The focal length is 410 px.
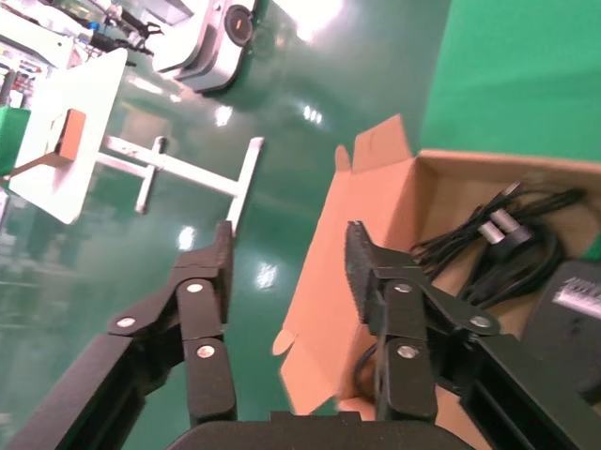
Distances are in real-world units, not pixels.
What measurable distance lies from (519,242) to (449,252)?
6.1cm

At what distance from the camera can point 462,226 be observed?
1.265ft

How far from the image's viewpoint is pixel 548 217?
349 millimetres

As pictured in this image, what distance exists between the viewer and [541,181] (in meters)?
0.349

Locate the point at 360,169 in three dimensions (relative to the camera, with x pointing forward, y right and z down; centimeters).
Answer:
(51.8, 7.3, -6.9)

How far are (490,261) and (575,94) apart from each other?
0.158m

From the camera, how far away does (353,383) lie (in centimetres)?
39.4

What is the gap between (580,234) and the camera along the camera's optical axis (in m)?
0.332

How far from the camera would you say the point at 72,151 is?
1075 millimetres

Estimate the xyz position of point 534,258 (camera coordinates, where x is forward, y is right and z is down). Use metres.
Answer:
(0.344, 0.188, 0.027)

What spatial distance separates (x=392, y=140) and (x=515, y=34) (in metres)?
0.148

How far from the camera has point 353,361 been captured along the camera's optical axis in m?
0.399

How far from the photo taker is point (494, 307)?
0.357 meters

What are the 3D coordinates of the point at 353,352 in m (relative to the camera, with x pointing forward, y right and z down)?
(0.400, 0.051, 0.124)

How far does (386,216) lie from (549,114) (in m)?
0.164

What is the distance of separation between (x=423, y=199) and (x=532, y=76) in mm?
146

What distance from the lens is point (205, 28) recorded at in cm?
183.8

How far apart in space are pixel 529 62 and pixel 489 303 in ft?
0.751
